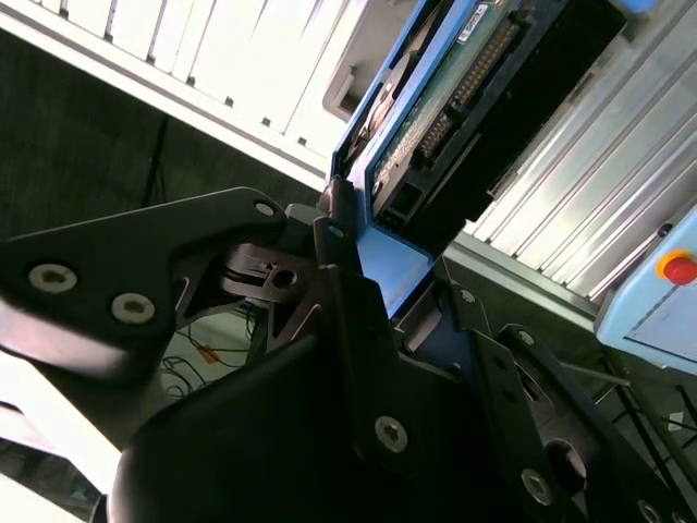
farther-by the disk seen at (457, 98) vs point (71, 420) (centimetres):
5
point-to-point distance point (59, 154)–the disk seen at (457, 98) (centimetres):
153
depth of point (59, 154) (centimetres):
131
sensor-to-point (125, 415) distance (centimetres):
7
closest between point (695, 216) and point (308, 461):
point (308, 461)
